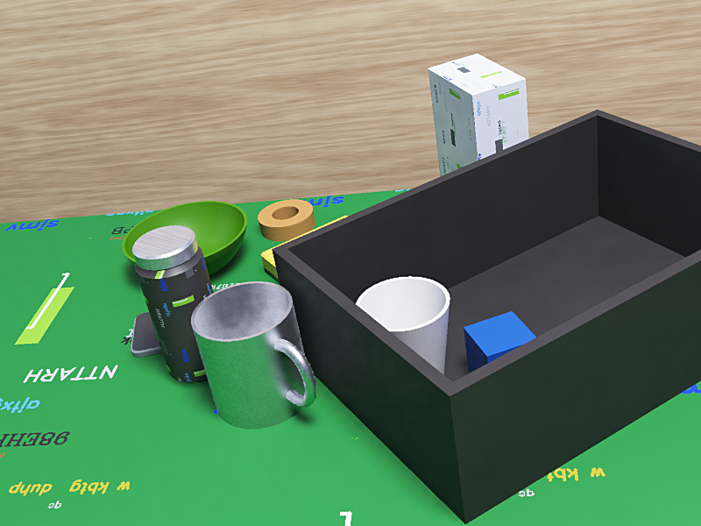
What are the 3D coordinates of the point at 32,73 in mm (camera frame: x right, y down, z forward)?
(-506, -302, 1465)

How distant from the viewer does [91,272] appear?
3.480 feet

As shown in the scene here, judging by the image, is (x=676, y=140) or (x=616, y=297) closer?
(x=616, y=297)

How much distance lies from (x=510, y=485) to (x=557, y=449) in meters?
0.05

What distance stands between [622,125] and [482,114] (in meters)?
0.14

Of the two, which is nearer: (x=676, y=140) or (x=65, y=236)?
(x=676, y=140)

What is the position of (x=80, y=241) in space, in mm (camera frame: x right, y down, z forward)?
(-333, -26, 1131)

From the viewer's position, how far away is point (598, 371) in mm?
672

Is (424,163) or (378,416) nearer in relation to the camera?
(378,416)

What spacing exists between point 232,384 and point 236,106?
0.78m

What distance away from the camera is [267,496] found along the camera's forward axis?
2.343 ft

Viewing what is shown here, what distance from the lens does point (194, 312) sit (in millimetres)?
780

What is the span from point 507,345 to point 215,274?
38.6 centimetres

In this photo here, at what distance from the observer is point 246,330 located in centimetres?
83.1

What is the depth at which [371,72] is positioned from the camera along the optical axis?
1.40 meters

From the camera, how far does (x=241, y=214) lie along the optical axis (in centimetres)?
103.2

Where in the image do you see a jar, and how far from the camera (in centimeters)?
[173,294], 79.4 centimeters

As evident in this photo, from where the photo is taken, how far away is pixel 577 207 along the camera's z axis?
3.171ft
